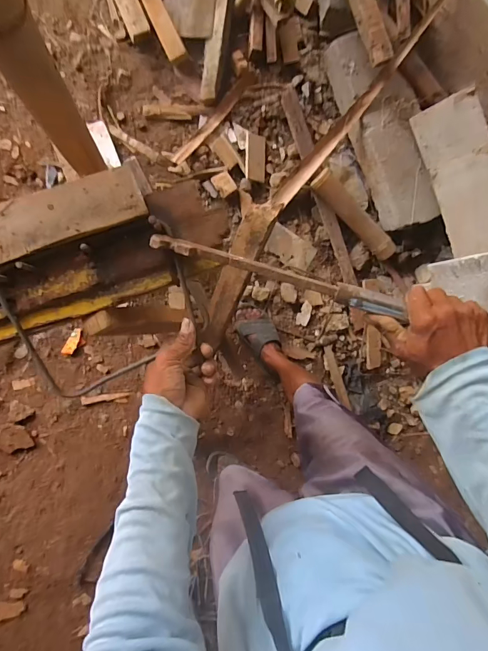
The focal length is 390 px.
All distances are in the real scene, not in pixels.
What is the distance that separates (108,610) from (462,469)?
381mm

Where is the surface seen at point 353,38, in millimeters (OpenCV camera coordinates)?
(313, -820, 1137)

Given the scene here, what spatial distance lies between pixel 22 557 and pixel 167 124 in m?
1.436

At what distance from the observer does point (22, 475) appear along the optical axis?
118.6 cm

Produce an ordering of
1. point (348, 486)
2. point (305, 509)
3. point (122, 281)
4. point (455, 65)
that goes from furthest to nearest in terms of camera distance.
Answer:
point (455, 65)
point (348, 486)
point (305, 509)
point (122, 281)

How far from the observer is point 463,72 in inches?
45.95

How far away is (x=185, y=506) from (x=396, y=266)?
121.3 cm

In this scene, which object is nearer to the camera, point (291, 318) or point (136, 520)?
point (136, 520)

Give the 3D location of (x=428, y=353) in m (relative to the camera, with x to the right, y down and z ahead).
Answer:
(0.203, 0.031, 0.433)

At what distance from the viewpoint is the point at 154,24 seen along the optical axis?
1148 millimetres

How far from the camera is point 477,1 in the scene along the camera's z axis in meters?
1.036

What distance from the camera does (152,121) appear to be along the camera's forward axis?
3.993ft

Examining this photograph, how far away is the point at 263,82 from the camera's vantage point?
1252mm

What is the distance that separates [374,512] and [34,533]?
1.179m

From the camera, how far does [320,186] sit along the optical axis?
124.8 centimetres

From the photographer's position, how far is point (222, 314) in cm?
90.3

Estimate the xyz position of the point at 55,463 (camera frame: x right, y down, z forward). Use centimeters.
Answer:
(-59.8, 43.8, 121.0)

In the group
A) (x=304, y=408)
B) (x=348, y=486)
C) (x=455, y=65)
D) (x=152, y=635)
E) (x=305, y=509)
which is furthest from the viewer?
(x=455, y=65)

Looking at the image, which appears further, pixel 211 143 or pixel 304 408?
pixel 211 143

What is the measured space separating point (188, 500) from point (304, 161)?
108.1 cm

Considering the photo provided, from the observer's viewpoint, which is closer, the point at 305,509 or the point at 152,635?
the point at 152,635

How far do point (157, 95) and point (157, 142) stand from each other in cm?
13.3

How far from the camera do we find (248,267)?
447 millimetres
